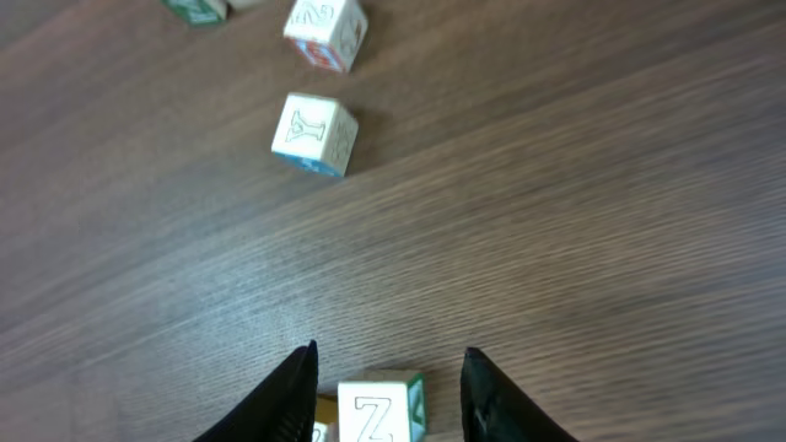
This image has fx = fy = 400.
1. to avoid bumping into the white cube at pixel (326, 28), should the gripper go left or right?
right
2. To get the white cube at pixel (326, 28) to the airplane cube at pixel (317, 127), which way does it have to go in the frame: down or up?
down
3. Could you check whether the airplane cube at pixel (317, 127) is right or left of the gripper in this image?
left
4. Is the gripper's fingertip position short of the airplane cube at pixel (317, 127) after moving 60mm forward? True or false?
true
